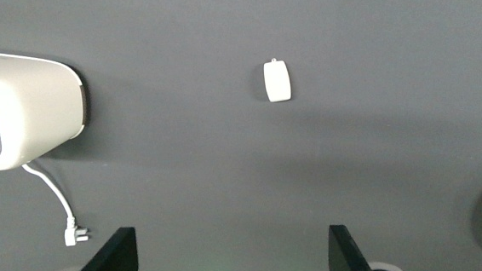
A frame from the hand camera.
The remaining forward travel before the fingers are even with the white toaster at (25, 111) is 0.26 m.
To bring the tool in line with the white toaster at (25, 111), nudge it left.
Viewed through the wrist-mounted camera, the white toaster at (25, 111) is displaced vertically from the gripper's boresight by 0.05 m up.
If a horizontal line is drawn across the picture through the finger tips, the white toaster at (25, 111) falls above it.
